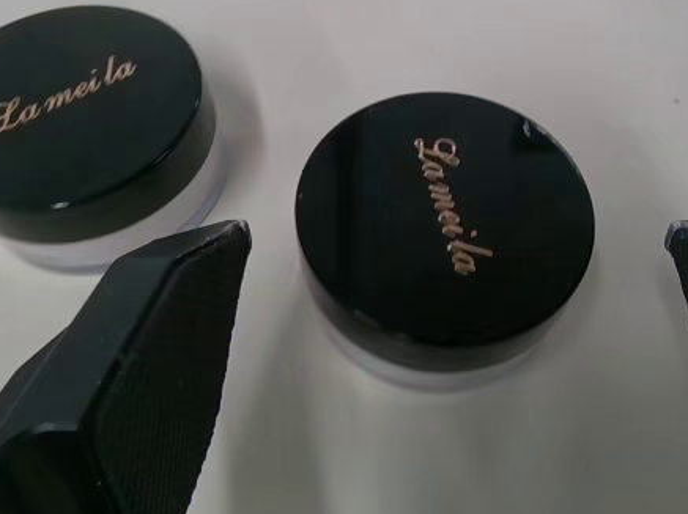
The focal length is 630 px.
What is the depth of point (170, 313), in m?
0.069
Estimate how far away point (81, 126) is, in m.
0.113
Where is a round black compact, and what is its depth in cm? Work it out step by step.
Pixel: (443, 211)
Opposite edges: (307, 275), (587, 191)
Apparent span = √((587 - 307)² + (275 - 191)²) = 292 px
Real span ≈ 4.9 cm
Depth = focal length · real span / apparent span = 630 · 4.9 / 292 = 10.6 cm
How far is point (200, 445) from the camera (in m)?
0.077
